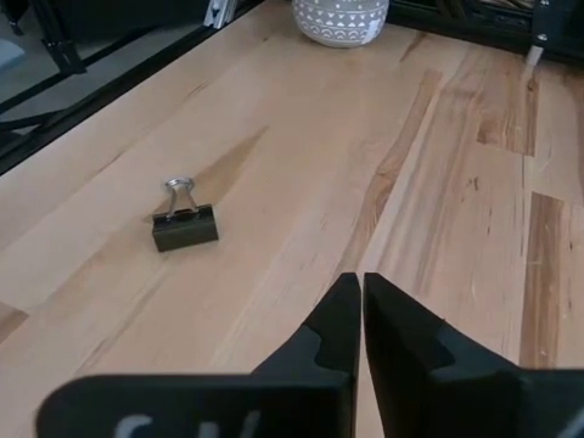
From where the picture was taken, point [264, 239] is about 0.224 m away.
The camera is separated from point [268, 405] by 0.036 m.
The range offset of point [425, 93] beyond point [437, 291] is 0.130 m.
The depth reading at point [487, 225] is 0.230 m.
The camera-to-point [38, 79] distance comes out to 1.911 m.
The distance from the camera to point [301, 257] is 0.215 m.
